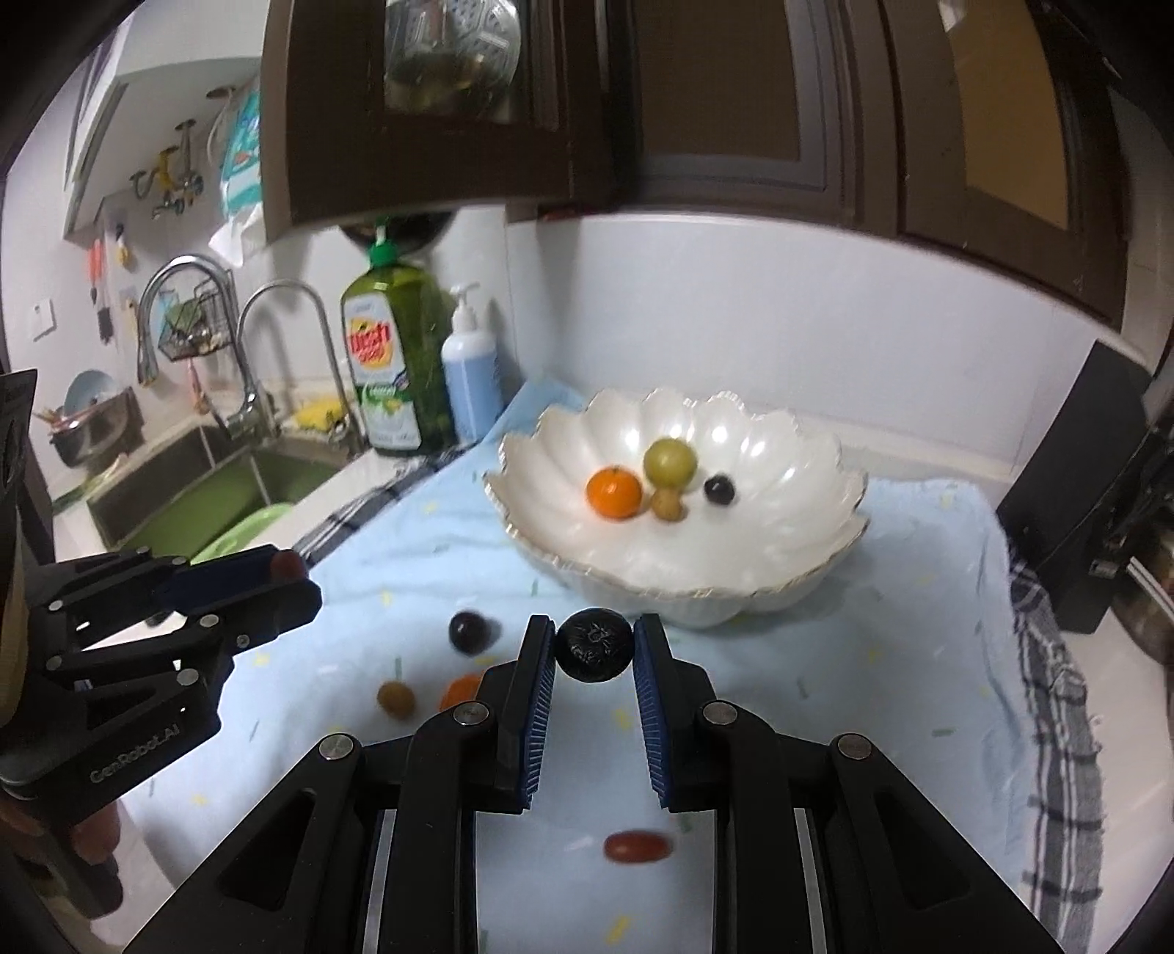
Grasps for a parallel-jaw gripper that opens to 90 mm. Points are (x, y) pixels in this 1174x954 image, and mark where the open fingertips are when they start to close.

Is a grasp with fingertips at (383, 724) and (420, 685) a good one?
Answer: Yes

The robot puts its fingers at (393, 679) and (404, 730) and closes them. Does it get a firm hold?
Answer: Yes

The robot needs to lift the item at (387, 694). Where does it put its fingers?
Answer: [[371, 721], [428, 685]]

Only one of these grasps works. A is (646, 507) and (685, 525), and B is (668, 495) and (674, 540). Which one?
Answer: B

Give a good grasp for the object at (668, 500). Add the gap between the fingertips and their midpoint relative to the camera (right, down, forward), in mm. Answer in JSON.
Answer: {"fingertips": [[651, 526], [688, 515]], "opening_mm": 34, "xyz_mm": [61, 12, 360]}

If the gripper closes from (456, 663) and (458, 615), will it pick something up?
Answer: Yes

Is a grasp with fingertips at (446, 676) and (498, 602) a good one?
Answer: No

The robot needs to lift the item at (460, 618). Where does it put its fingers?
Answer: [[459, 605], [481, 672]]

